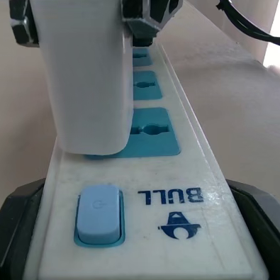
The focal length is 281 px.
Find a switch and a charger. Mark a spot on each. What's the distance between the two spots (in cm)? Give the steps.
Switch: pixel (99, 215), depth ≈ 7.1 cm
Charger: pixel (81, 74), depth ≈ 7.2 cm
Difference in the image plane ≈ 3.6 cm
Depth difference = 7.2 - 7.1 = 0.1 cm
Distance = sqrt(difference in the image plane^2 + depth difference^2) = sqrt(3.6^2 + 0.1^2) = 3.6 cm
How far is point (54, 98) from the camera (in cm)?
7.8
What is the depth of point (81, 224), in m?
0.07
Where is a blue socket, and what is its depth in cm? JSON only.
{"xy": [150, 131], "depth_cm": 10.9}
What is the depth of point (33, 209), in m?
0.08
